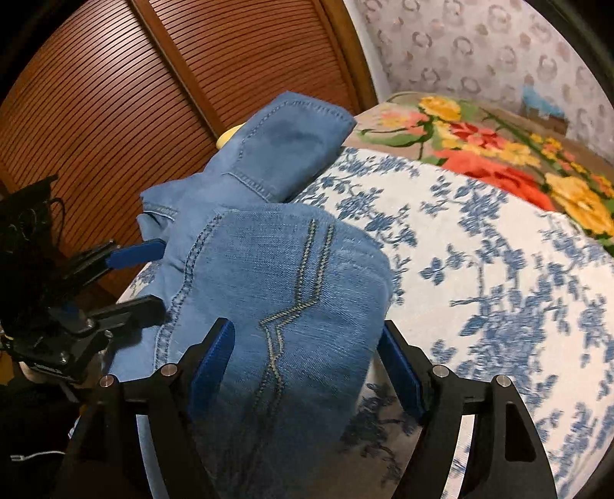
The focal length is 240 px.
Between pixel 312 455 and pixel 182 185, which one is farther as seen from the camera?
pixel 182 185

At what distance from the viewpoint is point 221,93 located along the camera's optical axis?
1.957ft

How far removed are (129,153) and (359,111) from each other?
1017mm

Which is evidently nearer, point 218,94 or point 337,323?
point 337,323

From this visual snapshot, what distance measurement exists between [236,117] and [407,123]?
1.958 feet

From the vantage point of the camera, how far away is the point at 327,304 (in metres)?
0.112

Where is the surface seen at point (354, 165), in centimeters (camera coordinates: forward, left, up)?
(22.5, -5.1, 9.8)

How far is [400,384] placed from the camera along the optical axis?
3.18 inches

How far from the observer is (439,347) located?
0.344ft

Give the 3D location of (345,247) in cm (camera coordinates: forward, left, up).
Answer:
(12.0, -2.1, 0.8)

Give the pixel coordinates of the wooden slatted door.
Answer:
(115,96)

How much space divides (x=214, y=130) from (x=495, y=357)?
0.822m

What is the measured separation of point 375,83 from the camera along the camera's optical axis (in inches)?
61.56

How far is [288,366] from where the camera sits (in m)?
0.104

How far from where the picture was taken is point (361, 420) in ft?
0.323

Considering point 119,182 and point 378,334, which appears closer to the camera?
point 378,334

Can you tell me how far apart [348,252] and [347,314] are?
0.031 m

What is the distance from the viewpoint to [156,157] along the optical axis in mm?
579
